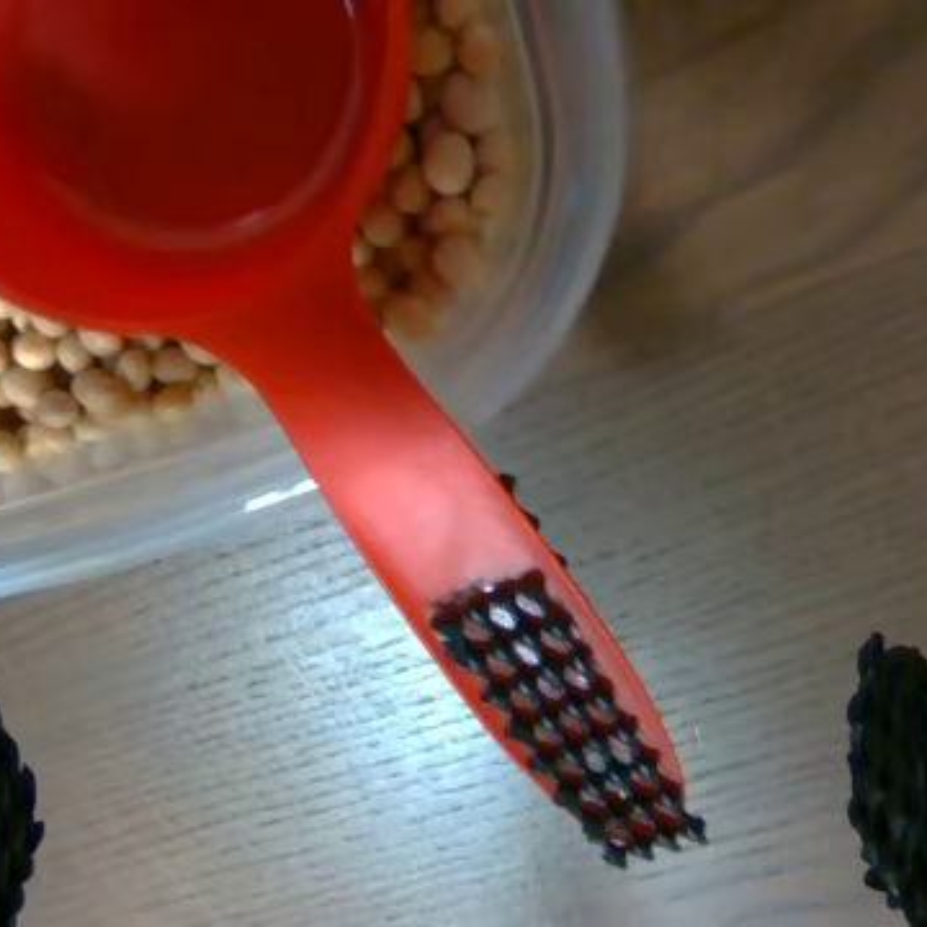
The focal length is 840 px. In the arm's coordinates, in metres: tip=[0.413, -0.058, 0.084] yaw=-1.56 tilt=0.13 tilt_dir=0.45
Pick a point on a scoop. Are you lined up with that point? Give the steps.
Scoop: pixel (127, 150)
Going straight down, the gripper lands at: (416, 680)
Error right in the picture ≈ -0.038 m
Error up in the picture ≈ 0.067 m
Picture right, in the arm's axes = (cos(yaw), sin(yaw)) = (cos(-1.56), sin(-1.56)) = (0.011, -1.000)
Picture up, in the arm's axes = (-sin(yaw), cos(yaw)) = (1.000, 0.011)
Move = error right × picture right + error up × picture up = -0.038 × (0.011, -1.000) + 0.067 × (1.000, 0.011) = (0.067, 0.039) m
Target = tip + move = (0.413, -0.058) + (0.067, 0.039) = (0.480, -0.019) m
Length of the move = √(0.067² + 0.039²) = 0.078 m
Lined up (within 0.02 m)? 0.078 ≥ 0.02, so no
